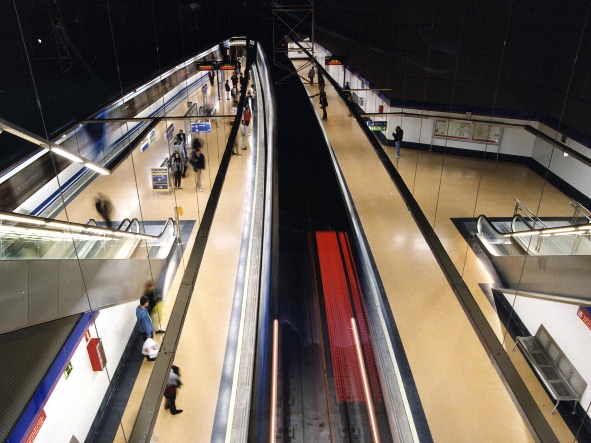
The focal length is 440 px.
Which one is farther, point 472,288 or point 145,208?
point 145,208

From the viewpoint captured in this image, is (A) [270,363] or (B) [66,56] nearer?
(B) [66,56]

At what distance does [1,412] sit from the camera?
140 inches

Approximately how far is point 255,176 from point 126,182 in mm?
7603

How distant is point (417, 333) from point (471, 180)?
7.66 meters

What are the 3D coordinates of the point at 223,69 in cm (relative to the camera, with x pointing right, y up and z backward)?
(-299, 634, -1833)

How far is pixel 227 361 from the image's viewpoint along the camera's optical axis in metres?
6.57

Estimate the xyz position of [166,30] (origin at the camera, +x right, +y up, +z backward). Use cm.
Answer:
(-290, 430, -986)

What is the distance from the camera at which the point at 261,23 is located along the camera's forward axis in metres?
27.3

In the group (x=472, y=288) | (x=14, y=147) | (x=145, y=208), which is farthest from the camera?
(x=145, y=208)

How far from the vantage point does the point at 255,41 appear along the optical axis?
26.7 m

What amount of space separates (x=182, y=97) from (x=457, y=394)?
36.5ft

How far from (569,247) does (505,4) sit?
907 cm

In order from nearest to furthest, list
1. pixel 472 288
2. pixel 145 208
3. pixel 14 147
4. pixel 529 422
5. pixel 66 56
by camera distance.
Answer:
1. pixel 529 422
2. pixel 14 147
3. pixel 66 56
4. pixel 472 288
5. pixel 145 208

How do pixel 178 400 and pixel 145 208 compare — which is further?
pixel 145 208

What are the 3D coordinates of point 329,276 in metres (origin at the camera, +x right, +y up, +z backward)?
(0.65, -1.06, -8.41)

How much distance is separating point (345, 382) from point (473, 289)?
149 inches

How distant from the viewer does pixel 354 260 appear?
900cm

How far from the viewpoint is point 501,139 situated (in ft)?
47.1

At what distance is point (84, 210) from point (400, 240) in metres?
7.35

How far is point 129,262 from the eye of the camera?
229 inches

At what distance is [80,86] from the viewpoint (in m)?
5.12

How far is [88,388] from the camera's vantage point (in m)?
5.54
